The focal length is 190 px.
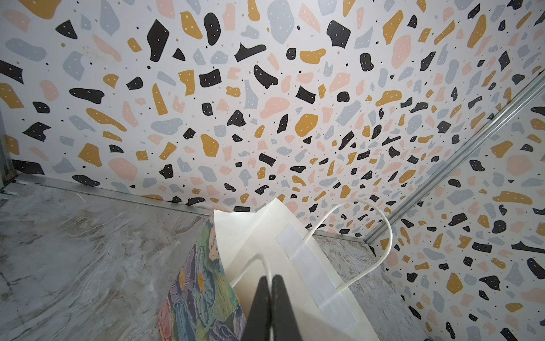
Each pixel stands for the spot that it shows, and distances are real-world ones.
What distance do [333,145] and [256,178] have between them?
0.249m

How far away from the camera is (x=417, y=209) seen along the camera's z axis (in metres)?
0.811

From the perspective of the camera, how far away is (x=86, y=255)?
351 millimetres

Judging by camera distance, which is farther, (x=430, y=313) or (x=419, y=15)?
(x=430, y=313)

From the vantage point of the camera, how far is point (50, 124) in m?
0.370

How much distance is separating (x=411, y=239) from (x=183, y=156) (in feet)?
3.030

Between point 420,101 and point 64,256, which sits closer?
point 64,256

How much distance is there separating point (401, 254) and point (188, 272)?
35.87 inches

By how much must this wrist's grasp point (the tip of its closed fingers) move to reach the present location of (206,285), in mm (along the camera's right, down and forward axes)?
(-57, 41, 83)

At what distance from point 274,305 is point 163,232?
18.18 inches

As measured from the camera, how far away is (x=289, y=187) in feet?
2.072

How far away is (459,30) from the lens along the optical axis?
46.0cm

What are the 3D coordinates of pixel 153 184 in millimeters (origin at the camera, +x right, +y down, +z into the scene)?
(-304, 12, 503)

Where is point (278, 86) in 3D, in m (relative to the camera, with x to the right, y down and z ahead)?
(0.021, -0.197, 0.432)

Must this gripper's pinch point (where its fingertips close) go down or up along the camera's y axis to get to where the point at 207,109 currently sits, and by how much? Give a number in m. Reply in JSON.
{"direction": "up", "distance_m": 0.197}

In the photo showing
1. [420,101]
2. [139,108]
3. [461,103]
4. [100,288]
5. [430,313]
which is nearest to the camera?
[100,288]

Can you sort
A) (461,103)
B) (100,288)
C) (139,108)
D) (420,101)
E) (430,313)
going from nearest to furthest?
(100,288) < (139,108) < (420,101) < (461,103) < (430,313)

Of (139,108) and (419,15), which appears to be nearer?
(139,108)

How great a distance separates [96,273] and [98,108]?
28.9cm

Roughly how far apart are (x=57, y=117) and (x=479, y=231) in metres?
1.194

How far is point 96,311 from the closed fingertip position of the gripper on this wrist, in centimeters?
37.8

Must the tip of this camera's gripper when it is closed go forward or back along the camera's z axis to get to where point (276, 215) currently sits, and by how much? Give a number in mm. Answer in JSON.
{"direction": "forward", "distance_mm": 178}

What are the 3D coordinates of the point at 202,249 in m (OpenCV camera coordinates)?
(-0.069, 0.068, 0.198)

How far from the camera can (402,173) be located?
72.5 cm

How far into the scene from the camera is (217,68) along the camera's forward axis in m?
0.382

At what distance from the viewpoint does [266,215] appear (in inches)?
10.50

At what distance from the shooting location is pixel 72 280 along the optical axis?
0.317 m
